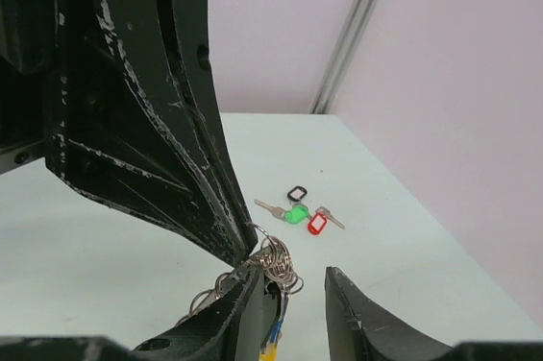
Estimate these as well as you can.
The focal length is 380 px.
hand lateral shift for the green-tagged key (centimeters): 0.6 to the right
axial distance tip to the green-tagged key (centimeters): 30.1
